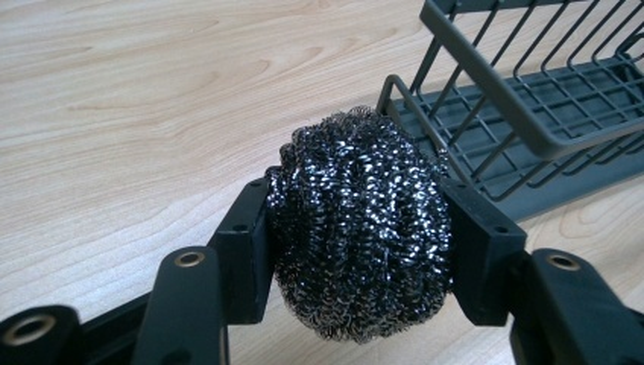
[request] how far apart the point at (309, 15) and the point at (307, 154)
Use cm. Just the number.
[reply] 26.9
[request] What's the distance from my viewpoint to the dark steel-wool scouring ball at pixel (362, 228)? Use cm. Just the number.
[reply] 7.2
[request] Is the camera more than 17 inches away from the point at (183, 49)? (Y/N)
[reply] N
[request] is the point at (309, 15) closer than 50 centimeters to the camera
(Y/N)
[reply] Y
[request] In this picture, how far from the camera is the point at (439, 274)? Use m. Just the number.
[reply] 0.076
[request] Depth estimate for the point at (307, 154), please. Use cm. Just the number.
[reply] 8.1
